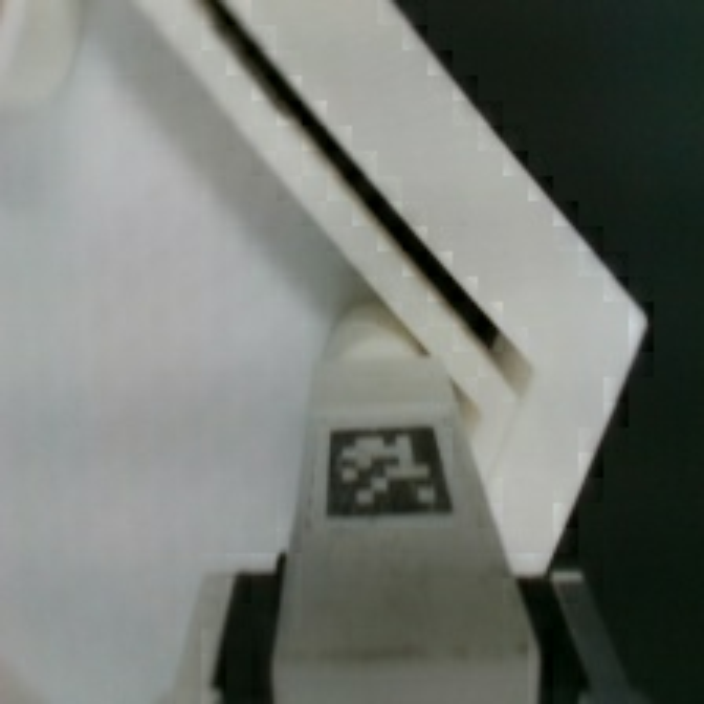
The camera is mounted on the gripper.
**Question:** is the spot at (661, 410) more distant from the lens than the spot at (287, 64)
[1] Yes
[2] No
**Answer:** 1

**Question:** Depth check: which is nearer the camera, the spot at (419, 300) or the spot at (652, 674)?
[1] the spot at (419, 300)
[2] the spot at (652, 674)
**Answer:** 1

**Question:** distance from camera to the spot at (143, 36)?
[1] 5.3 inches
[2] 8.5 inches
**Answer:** 1

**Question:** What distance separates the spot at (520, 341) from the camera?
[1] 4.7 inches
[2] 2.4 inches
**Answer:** 1

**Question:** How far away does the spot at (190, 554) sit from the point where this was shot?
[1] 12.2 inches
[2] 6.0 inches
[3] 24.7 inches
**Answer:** 2

